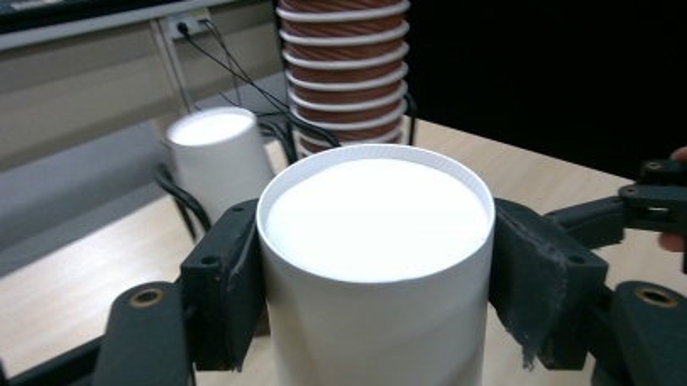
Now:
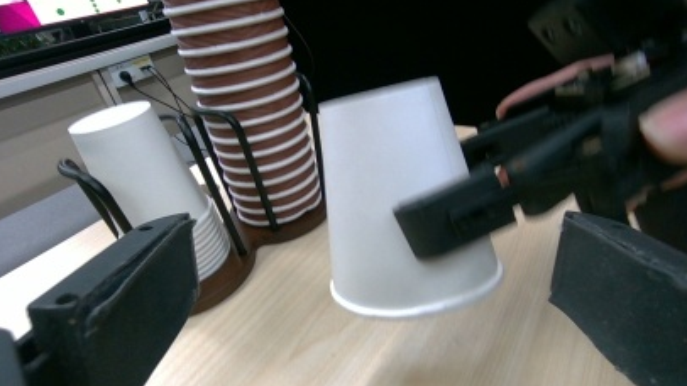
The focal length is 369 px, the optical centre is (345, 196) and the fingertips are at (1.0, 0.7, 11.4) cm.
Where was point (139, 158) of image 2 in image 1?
[237, 175]
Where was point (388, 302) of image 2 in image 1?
out of view
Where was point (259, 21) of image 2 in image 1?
[386, 39]
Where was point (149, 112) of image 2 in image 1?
[254, 128]
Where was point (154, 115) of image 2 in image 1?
[258, 131]
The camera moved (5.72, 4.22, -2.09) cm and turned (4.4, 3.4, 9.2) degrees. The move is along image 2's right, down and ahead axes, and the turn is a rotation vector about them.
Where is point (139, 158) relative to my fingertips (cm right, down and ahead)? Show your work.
In image 1: (237, 175)
Lens distortion: small
Corrected for the turn = (237, 175) rotated by (-4.4, -3.4, -9.2) degrees = (213, 223)
Shift in x = 213 - 139 = 74 px
Pixels from centre = 213 - 345 = -132 px
Depth = (focal length * move right - pixels from centre * move ahead) / shift = (369 * 5.72 - (-132) * (-2.09)) / 74 = (2110.68 - 275.88) / 74 = 1834.8 / 74 = 24.8 cm
Right of the camera = (x - centre x) * depth / focal length = (139 - 345) * 24.8 / 369 = -13.8 cm
Down from the camera = (y - centre y) * depth / focal length = (158 - 196) * 24.8 / 369 = -2.6 cm
Offset = (right, down, depth) - fingertips = (-13.8, -2.6, 24.8) - (1.0, 0.7, 11.4) = (-14.8, -3.3, 13.4) cm
Is that point where the fingertips would close? no
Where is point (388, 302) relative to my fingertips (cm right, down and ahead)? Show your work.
In image 1: out of view, so can't triangulate
Depth ~ 16.0 cm
Right of the camera = (x - centre x) * depth / focal length = (388 - 345) * 16.0 / 369 = 1.9 cm
Down from the camera = (y - centre y) * depth / focal length = (302 - 196) * 16.0 / 369 = 4.6 cm
Offset = (right, down, depth) - fingertips = (1.9, 4.6, 16.0) - (1.0, 0.7, 11.4) = (0.9, 3.9, 4.6) cm
Is that point where the fingertips would close? no
